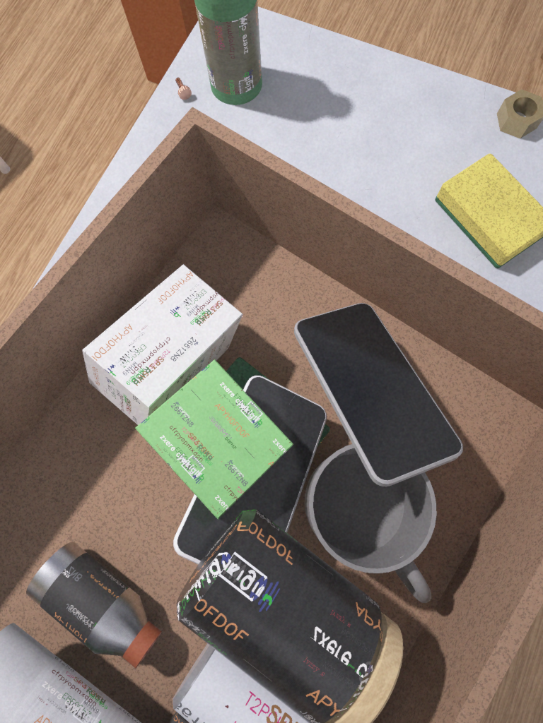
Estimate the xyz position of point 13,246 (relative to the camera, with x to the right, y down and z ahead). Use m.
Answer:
(-0.752, -0.337, 1.434)

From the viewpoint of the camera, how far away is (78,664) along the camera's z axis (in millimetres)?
404

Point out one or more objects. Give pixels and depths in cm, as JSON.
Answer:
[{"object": "box", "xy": [214, 438], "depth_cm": 34.1}, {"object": "phone", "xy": [377, 395], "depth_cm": 36.8}]

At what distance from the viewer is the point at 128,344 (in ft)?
1.203

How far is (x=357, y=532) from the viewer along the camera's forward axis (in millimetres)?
420

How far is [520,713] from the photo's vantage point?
1100 mm

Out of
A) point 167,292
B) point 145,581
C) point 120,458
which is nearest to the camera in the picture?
point 167,292

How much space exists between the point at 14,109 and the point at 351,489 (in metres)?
1.695

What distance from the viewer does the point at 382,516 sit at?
1.387 feet

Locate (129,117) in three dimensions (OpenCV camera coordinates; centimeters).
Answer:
(-44.2, -76.2, 153.7)

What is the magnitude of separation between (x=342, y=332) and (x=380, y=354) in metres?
0.035

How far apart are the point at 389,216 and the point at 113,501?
0.383m

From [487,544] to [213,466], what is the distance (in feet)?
0.755

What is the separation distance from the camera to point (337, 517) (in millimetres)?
424

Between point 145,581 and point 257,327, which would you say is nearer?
point 145,581

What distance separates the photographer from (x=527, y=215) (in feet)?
1.535

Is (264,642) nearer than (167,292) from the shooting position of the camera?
Yes

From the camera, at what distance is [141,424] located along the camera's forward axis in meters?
0.334
